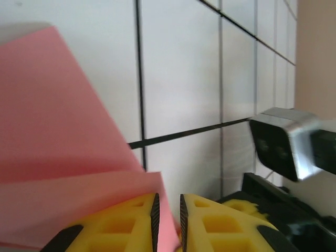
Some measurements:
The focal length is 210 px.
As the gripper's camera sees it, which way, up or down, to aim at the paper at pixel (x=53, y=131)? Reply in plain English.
Needs to go up.
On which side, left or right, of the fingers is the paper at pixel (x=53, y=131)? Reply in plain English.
Pretty sure it's left.
